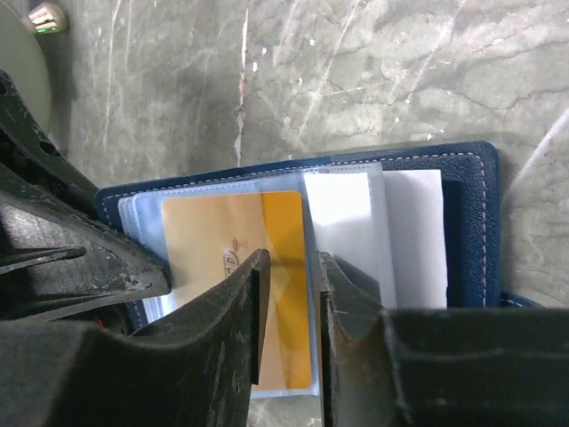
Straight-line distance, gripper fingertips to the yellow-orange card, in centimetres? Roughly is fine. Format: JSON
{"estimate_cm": 3}
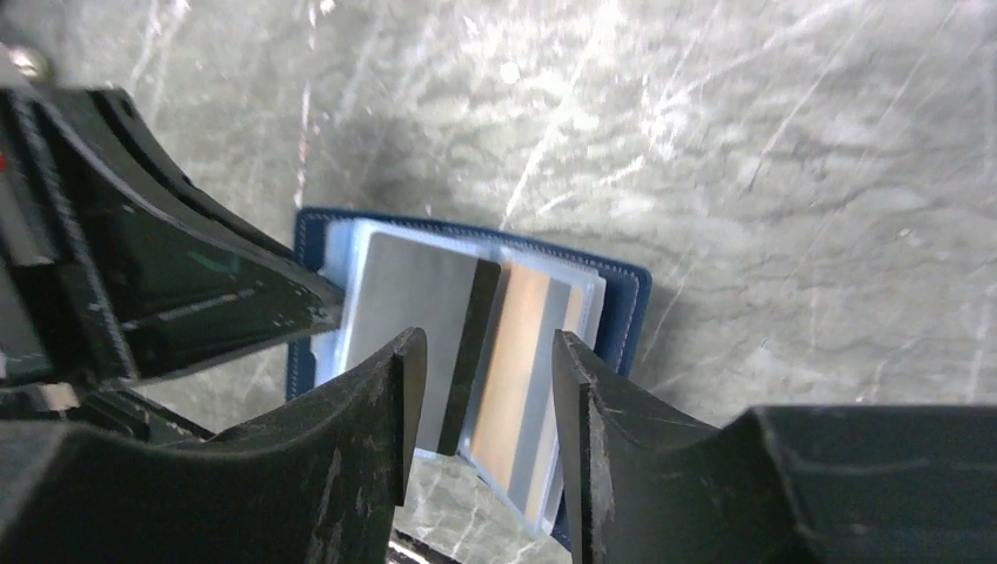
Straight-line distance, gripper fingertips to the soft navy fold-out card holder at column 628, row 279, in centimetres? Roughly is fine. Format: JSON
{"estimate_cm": 6}
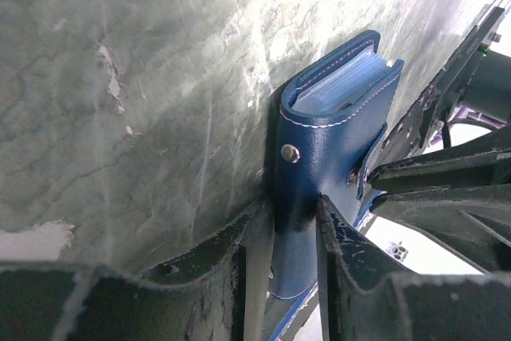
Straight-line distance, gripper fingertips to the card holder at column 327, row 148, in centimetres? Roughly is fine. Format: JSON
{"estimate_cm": 3}
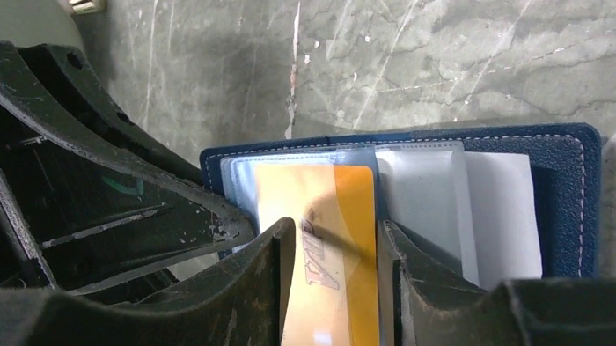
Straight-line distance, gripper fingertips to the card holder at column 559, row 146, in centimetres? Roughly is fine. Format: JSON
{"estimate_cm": 8}
